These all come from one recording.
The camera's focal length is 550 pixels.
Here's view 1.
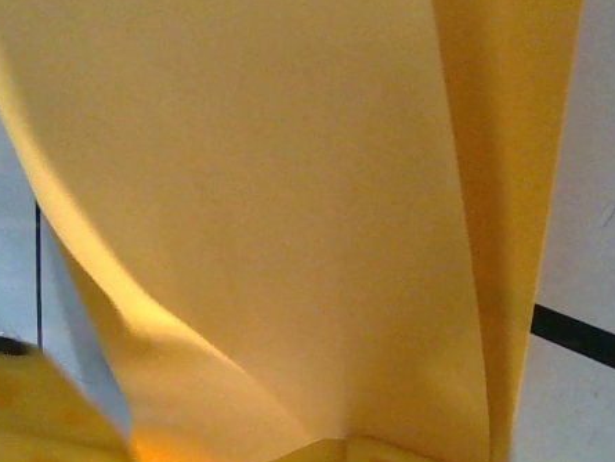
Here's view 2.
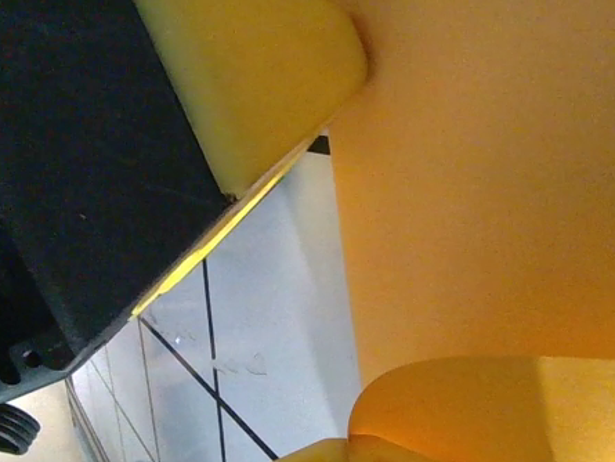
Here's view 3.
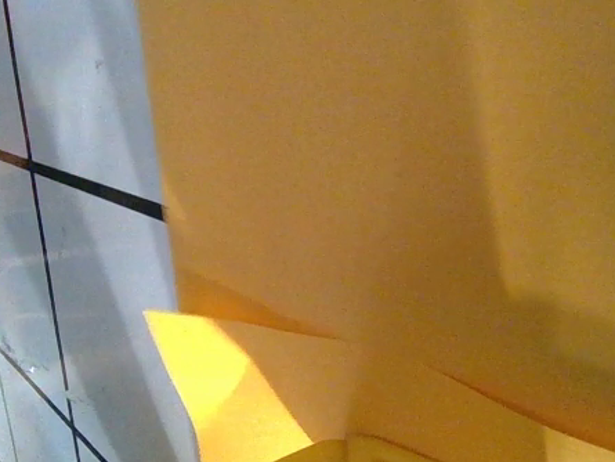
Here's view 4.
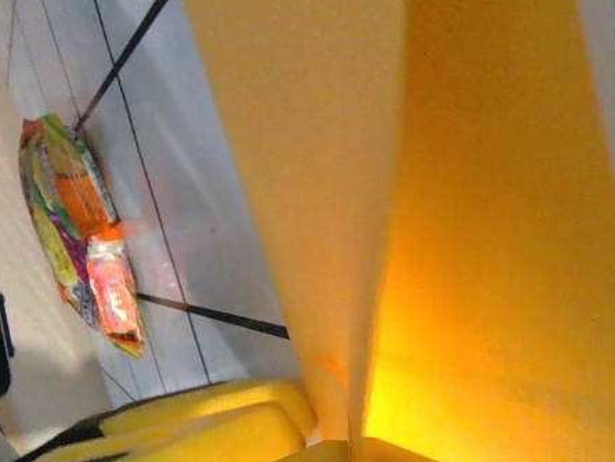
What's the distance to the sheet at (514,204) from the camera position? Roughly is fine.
8 cm.

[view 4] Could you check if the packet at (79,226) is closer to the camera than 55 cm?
Yes.

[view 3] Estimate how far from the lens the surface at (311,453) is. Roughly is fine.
8 cm.

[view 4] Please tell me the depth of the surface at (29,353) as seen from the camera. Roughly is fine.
63 cm.

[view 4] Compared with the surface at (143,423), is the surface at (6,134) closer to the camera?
No.

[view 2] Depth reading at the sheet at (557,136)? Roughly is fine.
7 cm.

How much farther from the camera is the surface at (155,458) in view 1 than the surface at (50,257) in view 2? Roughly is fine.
6 cm.

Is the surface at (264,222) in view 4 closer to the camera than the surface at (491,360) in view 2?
No.

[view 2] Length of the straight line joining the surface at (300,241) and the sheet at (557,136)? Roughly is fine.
7 cm.

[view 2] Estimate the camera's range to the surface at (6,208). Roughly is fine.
8 cm.

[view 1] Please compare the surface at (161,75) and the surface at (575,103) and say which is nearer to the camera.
The surface at (575,103).

